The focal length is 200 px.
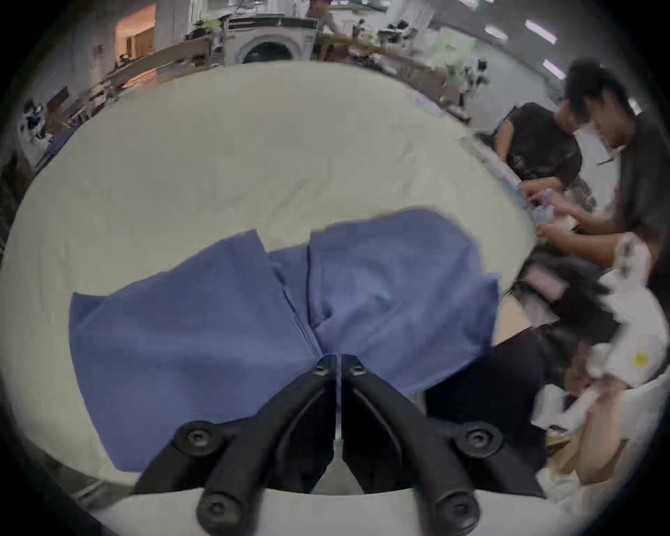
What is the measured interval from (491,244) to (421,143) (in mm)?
256

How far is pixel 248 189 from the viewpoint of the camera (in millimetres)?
182

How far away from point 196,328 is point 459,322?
22.7cm

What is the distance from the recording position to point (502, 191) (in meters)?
0.432

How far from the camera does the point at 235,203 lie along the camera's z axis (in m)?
0.171

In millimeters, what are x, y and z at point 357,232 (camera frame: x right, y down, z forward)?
(20, -33, 181)

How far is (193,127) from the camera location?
0.204m

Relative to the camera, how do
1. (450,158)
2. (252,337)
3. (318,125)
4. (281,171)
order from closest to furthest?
1. (252,337)
2. (281,171)
3. (318,125)
4. (450,158)

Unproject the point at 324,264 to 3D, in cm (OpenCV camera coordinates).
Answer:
(-0.9, -0.3, 15.8)

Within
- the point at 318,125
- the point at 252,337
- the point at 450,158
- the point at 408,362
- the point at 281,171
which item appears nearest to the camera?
the point at 252,337

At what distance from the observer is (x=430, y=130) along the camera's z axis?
0.428 m

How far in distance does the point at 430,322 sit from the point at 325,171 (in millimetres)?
201

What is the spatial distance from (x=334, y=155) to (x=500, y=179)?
25.21 inches

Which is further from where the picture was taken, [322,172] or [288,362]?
[322,172]

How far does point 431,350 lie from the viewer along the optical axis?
157 mm

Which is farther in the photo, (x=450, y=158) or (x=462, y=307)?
(x=450, y=158)

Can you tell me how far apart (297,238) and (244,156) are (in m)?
0.136

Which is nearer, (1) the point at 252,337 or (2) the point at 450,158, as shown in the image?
(1) the point at 252,337

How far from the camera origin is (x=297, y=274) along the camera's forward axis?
15.5 cm

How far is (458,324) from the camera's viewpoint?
0.169 metres

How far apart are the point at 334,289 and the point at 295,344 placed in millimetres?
51

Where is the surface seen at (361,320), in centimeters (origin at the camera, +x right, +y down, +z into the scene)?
(2.0, 3.9, 14.8)

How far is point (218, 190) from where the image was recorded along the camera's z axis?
172 millimetres
